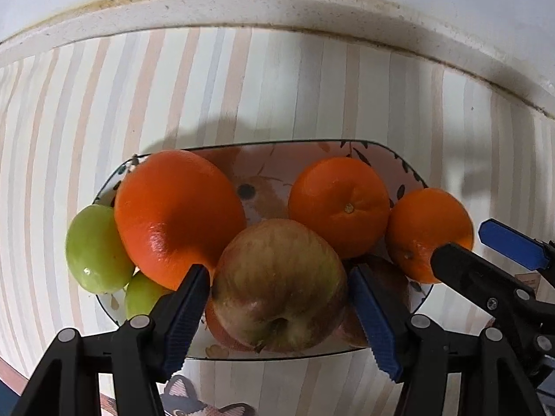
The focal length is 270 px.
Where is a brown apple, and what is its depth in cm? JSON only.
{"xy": [279, 280], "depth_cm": 9.7}
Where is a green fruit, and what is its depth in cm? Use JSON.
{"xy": [99, 262], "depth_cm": 13.6}
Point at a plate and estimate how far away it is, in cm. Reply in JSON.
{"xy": [262, 171], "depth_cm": 18.9}
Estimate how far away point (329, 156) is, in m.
0.18
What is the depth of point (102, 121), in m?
0.20
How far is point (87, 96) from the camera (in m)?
0.20
